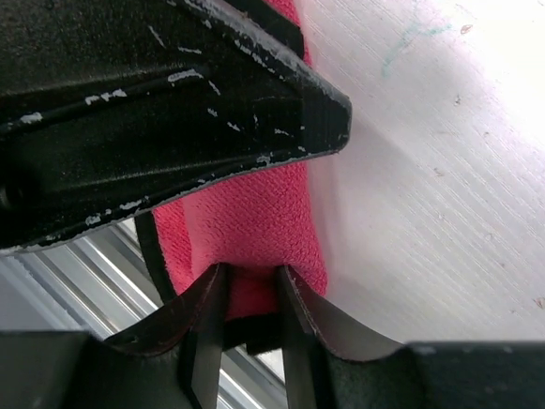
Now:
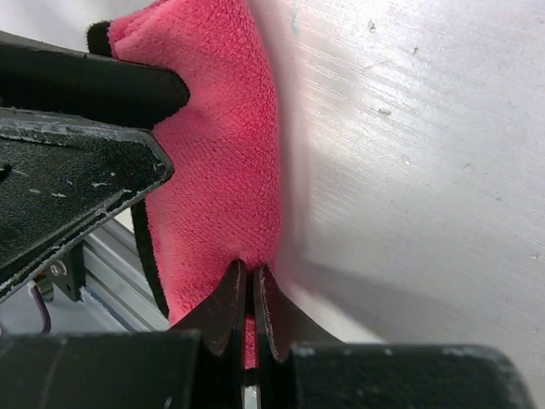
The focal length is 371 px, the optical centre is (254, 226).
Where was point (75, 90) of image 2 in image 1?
moved
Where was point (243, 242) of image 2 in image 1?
[272, 250]
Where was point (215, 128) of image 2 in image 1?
hidden
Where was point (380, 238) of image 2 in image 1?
[391, 270]
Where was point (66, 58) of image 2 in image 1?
moved
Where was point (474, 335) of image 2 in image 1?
hidden
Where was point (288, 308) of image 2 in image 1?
on the gripper
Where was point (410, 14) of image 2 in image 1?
[493, 105]
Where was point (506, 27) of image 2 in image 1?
out of view
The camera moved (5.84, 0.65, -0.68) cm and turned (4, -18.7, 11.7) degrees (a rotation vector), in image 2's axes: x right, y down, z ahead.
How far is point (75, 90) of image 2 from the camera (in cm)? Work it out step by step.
Same point in image 1: it moved, so can't triangulate
Estimated depth ≈ 12.6 cm
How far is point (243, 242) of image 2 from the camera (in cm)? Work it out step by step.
Same point in image 1: (272, 250)
Lens distortion: small
With the camera's turn undone = (272, 250) rotated by (-4, 18.7, -11.7) degrees = (408, 261)
Parallax in x = 408 − 243 = 165 px
Pixels from centre = 408 − 254 = 154 px
Depth = (focal length × move right − pixels from centre × move ahead) ÷ parallax = (371 × 5.84 − 154 × (-0.68)) ÷ 165 = (2166.64 − (-104.72)) ÷ 165 = 2271.36 ÷ 165 = 13.8 cm
